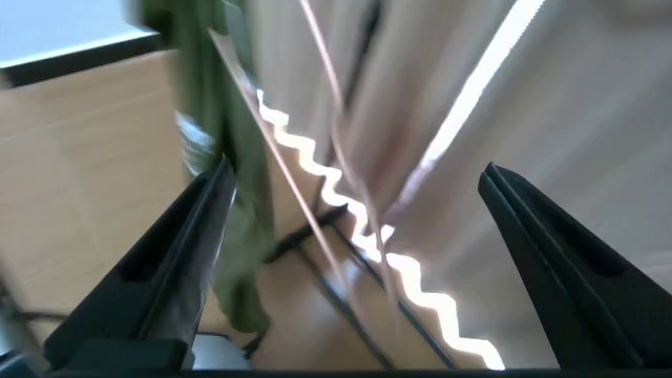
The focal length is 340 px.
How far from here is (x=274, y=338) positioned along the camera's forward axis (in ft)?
3.31

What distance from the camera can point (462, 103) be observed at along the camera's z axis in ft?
2.34

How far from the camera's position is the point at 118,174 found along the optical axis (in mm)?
1215

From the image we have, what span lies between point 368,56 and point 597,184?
0.56 meters

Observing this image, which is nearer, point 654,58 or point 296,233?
point 654,58

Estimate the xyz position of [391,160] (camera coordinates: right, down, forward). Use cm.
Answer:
(16.4, -8.7, 99.7)

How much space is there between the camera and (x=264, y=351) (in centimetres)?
98.5

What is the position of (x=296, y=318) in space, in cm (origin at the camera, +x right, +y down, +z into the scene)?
(-11.8, 39.6, 104.7)

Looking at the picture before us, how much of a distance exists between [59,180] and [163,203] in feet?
1.21

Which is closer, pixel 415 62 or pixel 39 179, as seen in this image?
pixel 415 62

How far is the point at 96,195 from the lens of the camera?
1.16 meters

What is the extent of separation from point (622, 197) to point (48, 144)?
1.69 m

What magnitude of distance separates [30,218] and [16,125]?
427 mm

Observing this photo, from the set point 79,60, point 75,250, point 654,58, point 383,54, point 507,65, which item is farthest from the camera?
point 79,60

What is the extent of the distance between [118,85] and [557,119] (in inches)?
62.02

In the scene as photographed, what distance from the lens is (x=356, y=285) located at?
112.4cm

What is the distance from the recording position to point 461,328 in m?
1.10

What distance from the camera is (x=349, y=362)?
3.300 ft

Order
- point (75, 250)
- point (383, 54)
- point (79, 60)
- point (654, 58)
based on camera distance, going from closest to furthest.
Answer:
point (654, 58) → point (383, 54) → point (75, 250) → point (79, 60)

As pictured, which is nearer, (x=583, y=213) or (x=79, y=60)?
(x=583, y=213)

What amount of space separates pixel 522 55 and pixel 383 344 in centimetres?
86.0

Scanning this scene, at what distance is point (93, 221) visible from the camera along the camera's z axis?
1119 mm

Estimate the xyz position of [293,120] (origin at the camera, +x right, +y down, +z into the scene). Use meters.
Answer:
(-0.156, -0.262, 1.281)
